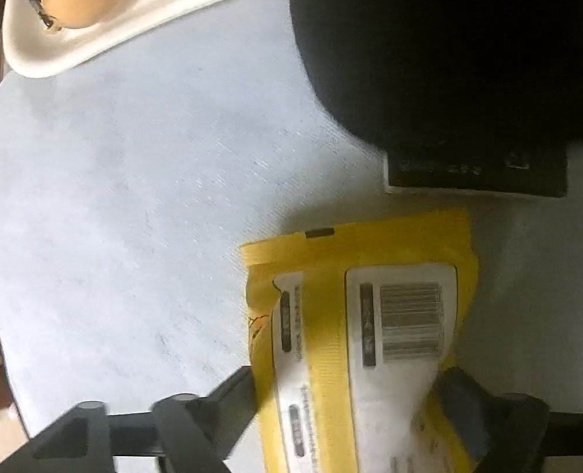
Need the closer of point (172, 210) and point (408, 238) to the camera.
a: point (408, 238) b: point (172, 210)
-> a
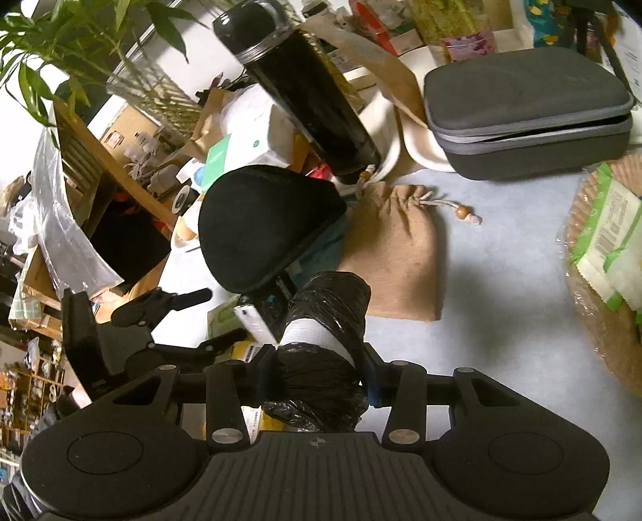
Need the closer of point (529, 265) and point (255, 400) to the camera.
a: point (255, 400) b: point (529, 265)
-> a
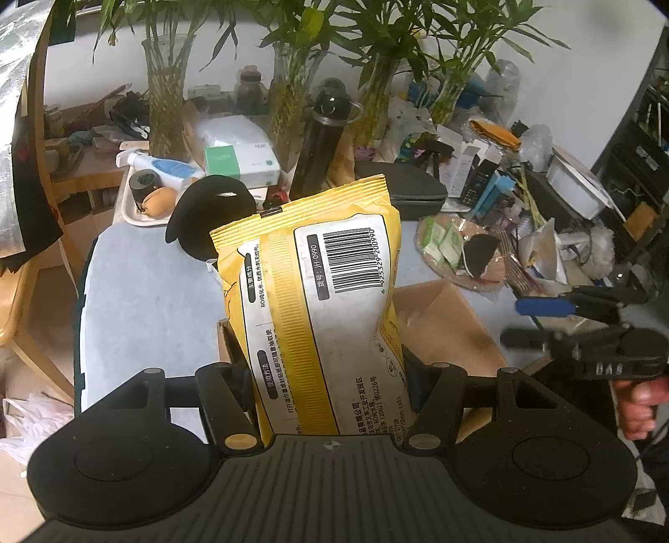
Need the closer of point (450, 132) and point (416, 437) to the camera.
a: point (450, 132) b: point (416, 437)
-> b
